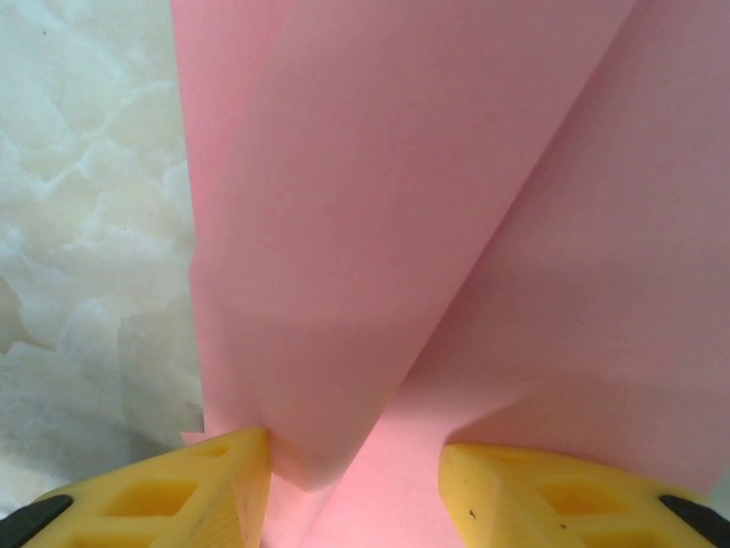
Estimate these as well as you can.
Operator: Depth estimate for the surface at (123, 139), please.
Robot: 7.8 cm
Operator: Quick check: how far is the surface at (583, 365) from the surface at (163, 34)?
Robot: 7.9 cm
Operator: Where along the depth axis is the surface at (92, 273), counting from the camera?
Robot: 9.7 cm
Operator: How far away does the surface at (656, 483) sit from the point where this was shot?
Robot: 6.6 cm
